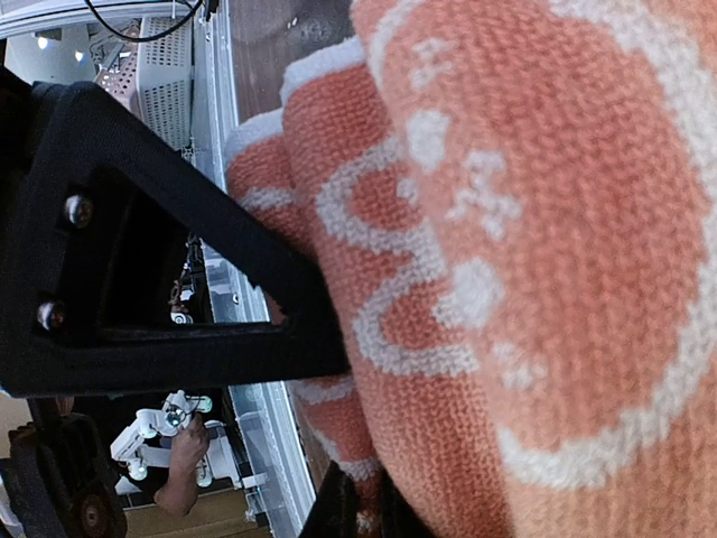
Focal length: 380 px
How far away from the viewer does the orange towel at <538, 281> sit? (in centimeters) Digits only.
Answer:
4.1
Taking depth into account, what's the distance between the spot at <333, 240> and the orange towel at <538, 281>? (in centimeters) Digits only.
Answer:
3.4
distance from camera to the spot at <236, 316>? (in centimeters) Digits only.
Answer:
32.3
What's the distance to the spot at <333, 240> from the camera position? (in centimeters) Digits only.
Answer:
6.2
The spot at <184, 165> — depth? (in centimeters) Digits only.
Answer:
6.7
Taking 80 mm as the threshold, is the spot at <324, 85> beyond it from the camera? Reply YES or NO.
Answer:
NO
